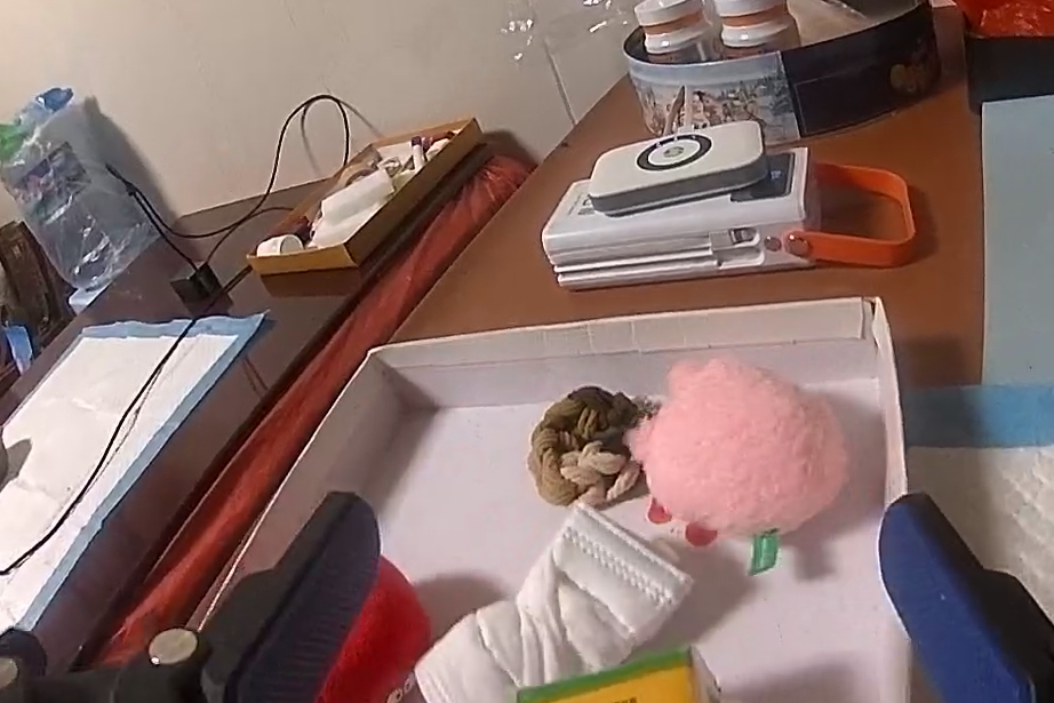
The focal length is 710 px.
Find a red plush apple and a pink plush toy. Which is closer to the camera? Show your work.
Red plush apple: at (372, 676), depth ~ 19.9 cm
Pink plush toy: at (740, 454), depth ~ 22.7 cm
Comparison: 19.9 < 22.7
Closer to the camera: red plush apple
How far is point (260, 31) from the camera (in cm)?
93.5
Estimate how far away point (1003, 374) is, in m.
0.262
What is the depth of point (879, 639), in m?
0.194
